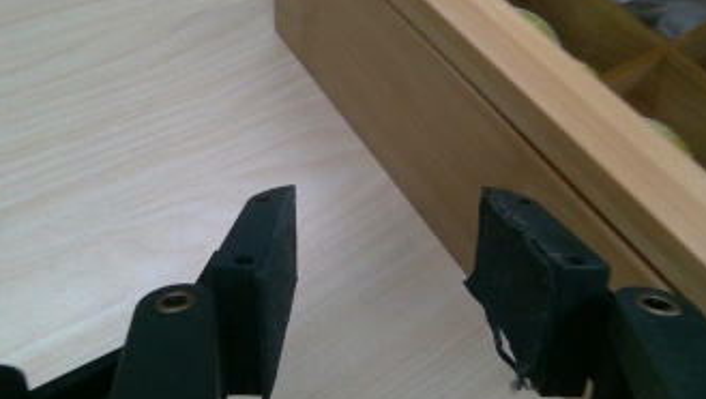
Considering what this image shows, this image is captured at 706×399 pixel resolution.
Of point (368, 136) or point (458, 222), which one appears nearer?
point (458, 222)

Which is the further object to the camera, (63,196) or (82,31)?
(82,31)

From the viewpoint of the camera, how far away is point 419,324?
0.18m

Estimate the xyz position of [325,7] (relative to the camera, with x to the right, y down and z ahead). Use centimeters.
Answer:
(-1.2, -8.2, 20.0)

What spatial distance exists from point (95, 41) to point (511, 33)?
8.17 inches

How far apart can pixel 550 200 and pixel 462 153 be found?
36 mm

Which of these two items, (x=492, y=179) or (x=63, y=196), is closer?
(x=492, y=179)

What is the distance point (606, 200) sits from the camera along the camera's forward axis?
0.388 ft

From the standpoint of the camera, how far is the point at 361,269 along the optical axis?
187mm

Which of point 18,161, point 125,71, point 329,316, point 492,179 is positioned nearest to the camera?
point 492,179

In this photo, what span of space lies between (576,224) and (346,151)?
11.3 centimetres

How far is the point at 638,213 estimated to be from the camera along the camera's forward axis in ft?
0.37

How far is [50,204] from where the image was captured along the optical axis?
18.7 cm

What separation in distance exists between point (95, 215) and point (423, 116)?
0.14 meters

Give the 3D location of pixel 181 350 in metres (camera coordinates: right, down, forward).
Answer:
(-0.022, 0.020, 0.060)

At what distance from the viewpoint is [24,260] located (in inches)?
6.83

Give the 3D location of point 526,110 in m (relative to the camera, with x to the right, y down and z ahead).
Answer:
(0.048, -0.025, 0.129)

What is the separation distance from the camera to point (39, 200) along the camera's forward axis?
7.37 inches

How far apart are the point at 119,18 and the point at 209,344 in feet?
0.81

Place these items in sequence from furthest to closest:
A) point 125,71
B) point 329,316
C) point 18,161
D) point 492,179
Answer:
1. point 125,71
2. point 18,161
3. point 329,316
4. point 492,179

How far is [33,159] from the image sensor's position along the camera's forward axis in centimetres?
19.7

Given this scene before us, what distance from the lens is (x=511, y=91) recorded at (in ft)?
0.43

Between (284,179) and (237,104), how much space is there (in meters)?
0.05
